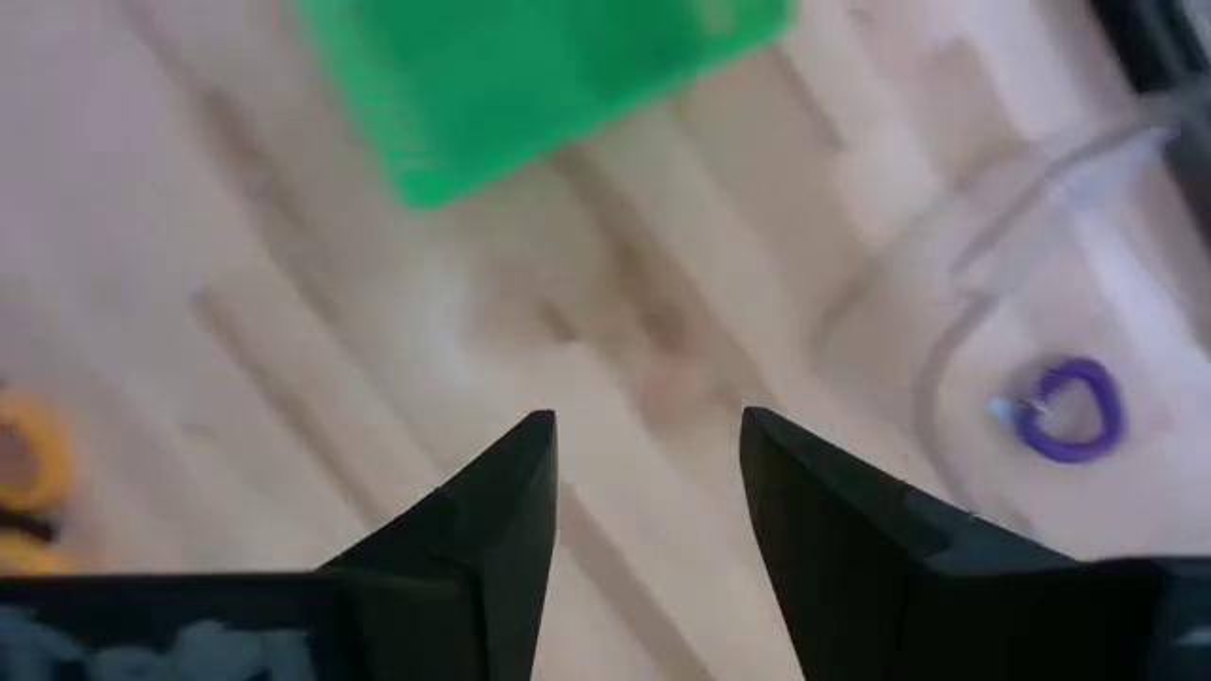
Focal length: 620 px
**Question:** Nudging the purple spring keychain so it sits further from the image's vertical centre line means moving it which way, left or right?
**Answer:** right

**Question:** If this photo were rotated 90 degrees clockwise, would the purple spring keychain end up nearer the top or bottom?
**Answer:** bottom

